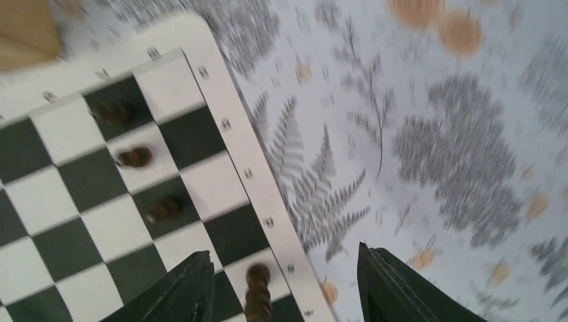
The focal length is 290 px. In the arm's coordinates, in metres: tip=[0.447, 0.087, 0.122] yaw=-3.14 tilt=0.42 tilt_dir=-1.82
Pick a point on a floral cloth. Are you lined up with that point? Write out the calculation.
Floral cloth: pixel (405, 92)
Going straight down, the gripper lands at: (276, 206)
Offset right in the image ≈ 0.093 m
Offset up in the image ≈ 0.081 m
Image right, in the arm's axes = (cos(yaw), sin(yaw)) = (cos(-3.14), sin(-3.14)) = (-1.000, -0.002)
Image up, in the arm's axes = (-sin(yaw), cos(yaw)) = (0.002, -1.000)
Move = offset right × image right + offset up × image up = 0.093 × (-1.000, -0.002) + 0.081 × (0.002, -1.000) = (-0.093, -0.081) m
Target = tip + move = (0.447, 0.087) + (-0.093, -0.081) = (0.354, 0.006) m
Length of the move = √((-0.093)² + (-0.081)²) = 0.123 m
Lined up (within 0.02 m)? 0.123 ≥ 0.02, so no
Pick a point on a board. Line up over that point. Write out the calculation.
Board: pixel (86, 254)
Going straight down, the gripper lands at: (276, 206)
Offset right in the image ≈ -0.133 m
Offset up in the image ≈ -0.031 m
Image right, in the arm's axes = (cos(yaw), sin(yaw)) = (cos(-3.14), sin(-3.14)) = (-1.000, -0.002)
Image up, in the arm's axes = (-sin(yaw), cos(yaw)) = (0.002, -1.000)
Move = offset right × image right + offset up × image up = -0.133 × (-1.000, -0.002) + (-0.031) × (0.002, -1.000) = (0.133, 0.031) m
Target = tip + move = (0.447, 0.087) + (0.133, 0.031) = (0.580, 0.118) m
Length of the move = √(0.133² + 0.031²) = 0.137 m
Lined up before the move (within 0.02 m)? 0.137 ≥ 0.02, so no
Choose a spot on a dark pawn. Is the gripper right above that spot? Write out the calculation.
Dark pawn: pixel (257, 298)
Going straight down, the gripper lands at: (276, 206)
Offset right in the image ≈ -0.013 m
Offset up in the image ≈ -0.047 m
Image right, in the arm's axes = (cos(yaw), sin(yaw)) = (cos(-3.14), sin(-3.14)) = (-1.000, -0.002)
Image up, in the arm's axes = (-sin(yaw), cos(yaw)) = (0.002, -1.000)
Move = offset right × image right + offset up × image up = -0.013 × (-1.000, -0.002) + (-0.047) × (0.002, -1.000) = (0.013, 0.047) m
Target = tip + move = (0.447, 0.087) + (0.013, 0.047) = (0.460, 0.134) m
Length of the move = √(0.013² + 0.047²) = 0.049 m
Lined up (within 0.02 m)? 0.049 ≥ 0.02, so no
